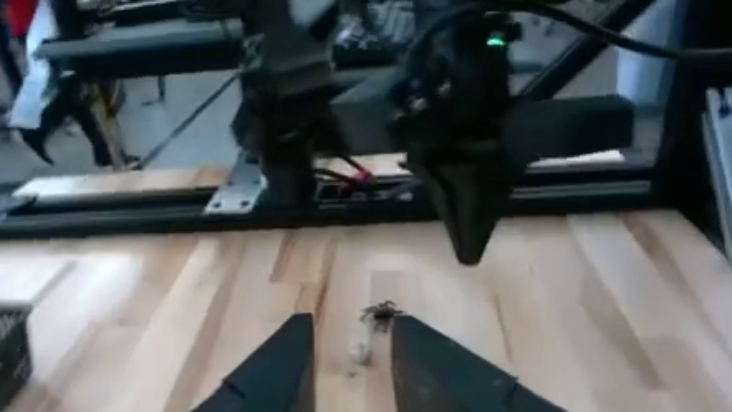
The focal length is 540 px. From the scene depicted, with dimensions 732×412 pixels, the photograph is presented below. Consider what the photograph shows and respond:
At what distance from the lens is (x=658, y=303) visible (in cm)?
39.8

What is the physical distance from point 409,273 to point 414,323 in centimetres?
34.9

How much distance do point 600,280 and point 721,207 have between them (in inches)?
4.59

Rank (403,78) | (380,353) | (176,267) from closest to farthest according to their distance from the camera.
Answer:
1. (403,78)
2. (380,353)
3. (176,267)

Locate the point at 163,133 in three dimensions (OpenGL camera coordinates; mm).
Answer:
(-1342, 482, -3455)

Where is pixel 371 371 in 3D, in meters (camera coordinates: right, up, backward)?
(0.003, -0.110, -0.351)

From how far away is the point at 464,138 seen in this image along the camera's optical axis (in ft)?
1.076

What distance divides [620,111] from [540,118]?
0.039 metres

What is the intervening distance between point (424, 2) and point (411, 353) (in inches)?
10.94

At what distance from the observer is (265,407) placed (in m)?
0.064

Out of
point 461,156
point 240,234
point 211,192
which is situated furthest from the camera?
point 211,192

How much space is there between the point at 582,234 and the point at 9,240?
58.5 centimetres

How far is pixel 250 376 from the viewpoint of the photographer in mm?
73

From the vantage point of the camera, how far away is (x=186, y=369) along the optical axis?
1.175 ft

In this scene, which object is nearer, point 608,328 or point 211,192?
point 608,328

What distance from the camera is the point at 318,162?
63.0 cm

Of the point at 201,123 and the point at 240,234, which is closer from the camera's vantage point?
the point at 240,234

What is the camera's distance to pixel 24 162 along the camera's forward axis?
3236mm

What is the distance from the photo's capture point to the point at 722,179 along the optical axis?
1.485 ft

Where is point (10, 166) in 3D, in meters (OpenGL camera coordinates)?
(-2.282, 0.263, -3.227)

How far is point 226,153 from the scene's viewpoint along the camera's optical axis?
3.028 meters

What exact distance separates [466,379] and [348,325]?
1.069 ft

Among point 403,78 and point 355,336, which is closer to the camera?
point 403,78
